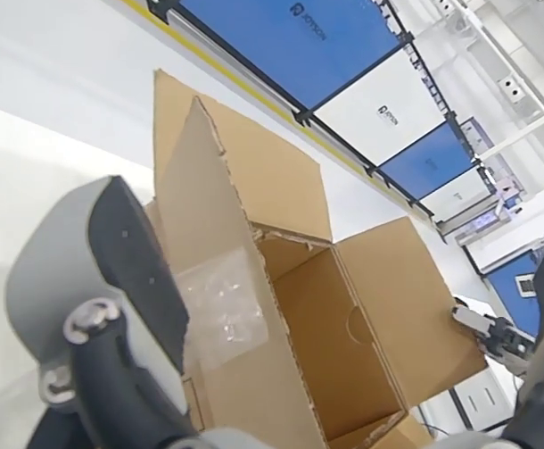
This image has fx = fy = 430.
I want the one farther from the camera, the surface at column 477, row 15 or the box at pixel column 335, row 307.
The surface at column 477, row 15 lies farther out.
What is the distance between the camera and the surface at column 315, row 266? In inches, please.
It's about 24.4 inches away.
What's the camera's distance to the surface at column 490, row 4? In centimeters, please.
It's 640.6 centimeters away.
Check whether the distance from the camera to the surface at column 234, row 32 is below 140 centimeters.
no
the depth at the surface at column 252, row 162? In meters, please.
Roughly 0.495 meters from the viewpoint.
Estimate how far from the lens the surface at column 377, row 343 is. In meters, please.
0.547 meters, roughly.
